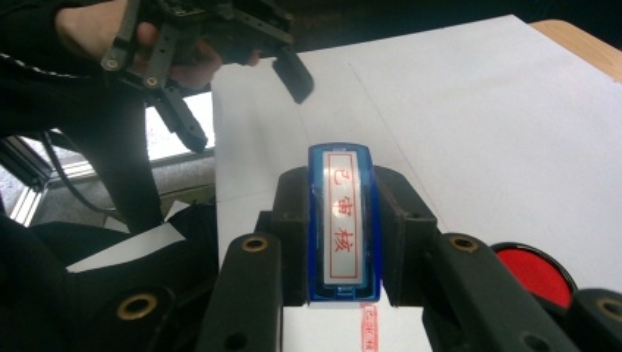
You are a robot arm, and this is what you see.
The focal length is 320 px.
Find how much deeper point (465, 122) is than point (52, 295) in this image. About 4.4 in further away.
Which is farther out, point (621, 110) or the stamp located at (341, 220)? point (621, 110)
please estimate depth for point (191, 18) Point (191, 18) sits about 8.2 in away.
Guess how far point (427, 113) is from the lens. The camera is 14.9 in from point (427, 113).
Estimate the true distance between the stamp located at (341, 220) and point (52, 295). Looks like 11.2 in.
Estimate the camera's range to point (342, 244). I'd say 3.2 in.
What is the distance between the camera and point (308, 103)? Looks like 16.0 in.
